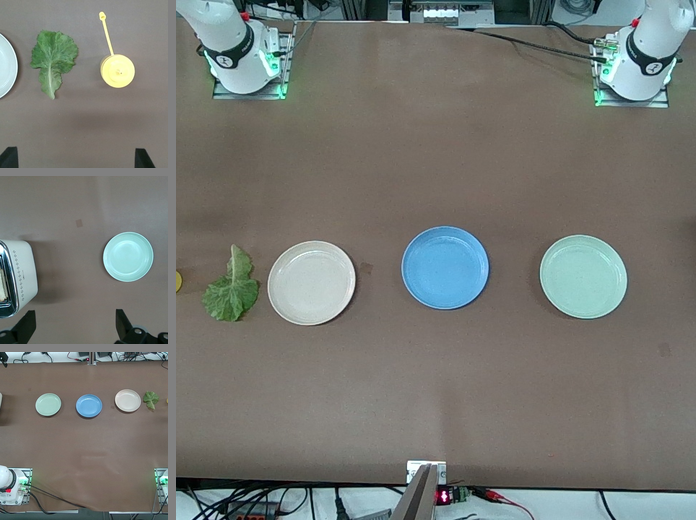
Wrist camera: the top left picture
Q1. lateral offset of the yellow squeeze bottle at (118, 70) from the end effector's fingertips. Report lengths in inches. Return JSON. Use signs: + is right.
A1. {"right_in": 2.4}

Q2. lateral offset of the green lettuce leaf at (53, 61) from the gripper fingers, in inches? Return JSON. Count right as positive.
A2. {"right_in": -3.3}

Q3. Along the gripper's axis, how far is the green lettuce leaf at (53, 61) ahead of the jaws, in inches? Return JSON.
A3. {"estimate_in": 14.3}

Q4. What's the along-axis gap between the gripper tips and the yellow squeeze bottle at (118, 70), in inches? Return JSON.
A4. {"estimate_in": 8.2}

